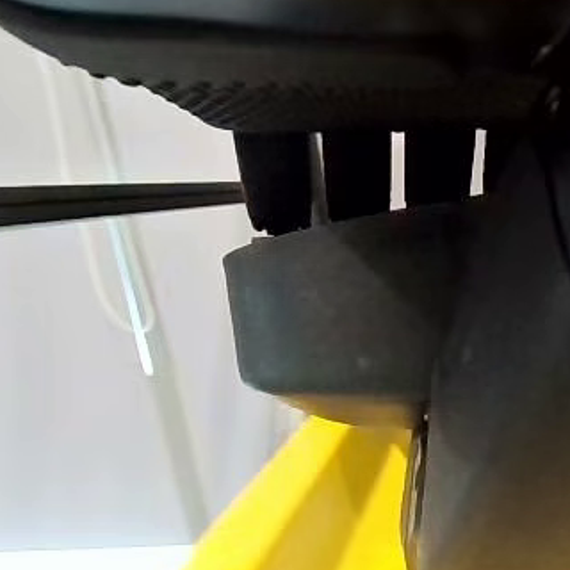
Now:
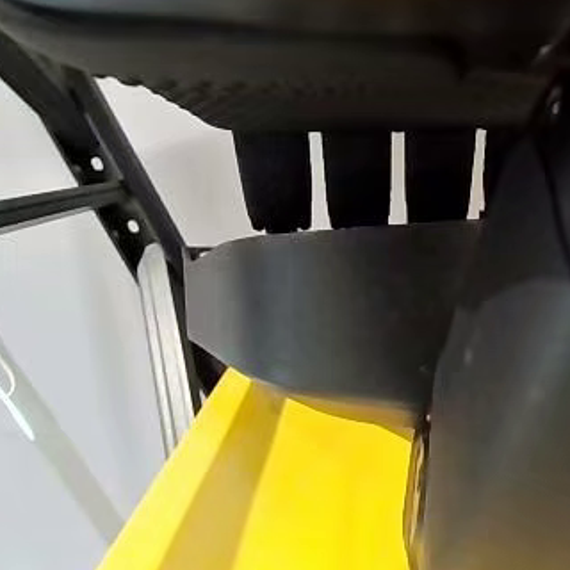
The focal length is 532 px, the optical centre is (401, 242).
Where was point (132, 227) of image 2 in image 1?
hidden
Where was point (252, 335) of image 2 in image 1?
on the gripper
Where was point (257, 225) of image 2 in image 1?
on the gripper
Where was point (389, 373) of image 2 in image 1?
on the gripper
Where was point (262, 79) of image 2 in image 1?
on the gripper
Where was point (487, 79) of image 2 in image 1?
on the gripper
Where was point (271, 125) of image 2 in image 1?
on the gripper
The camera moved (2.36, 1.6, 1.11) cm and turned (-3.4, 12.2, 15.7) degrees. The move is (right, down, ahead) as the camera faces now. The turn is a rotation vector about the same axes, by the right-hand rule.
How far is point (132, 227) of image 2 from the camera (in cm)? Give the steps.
Match in image 1: hidden, so can't triangulate
Estimated depth ≈ 49.8 cm
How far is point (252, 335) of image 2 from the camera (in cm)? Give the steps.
Match in image 1: it moves with the camera, so can't triangulate
Estimated depth ≈ 10.0 cm
